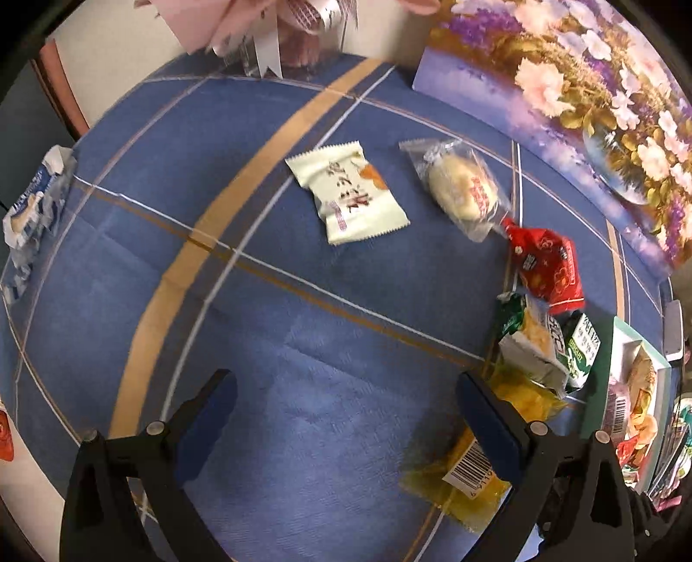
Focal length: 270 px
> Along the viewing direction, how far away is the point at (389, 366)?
About 16.0 cm.
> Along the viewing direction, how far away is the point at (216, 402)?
About 8.5 cm.
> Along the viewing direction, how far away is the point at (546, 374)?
About 12.1 cm.
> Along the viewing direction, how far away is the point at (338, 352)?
About 16.0 cm.
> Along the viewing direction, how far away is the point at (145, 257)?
About 16.4 cm.
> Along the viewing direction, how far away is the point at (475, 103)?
About 24.1 cm.
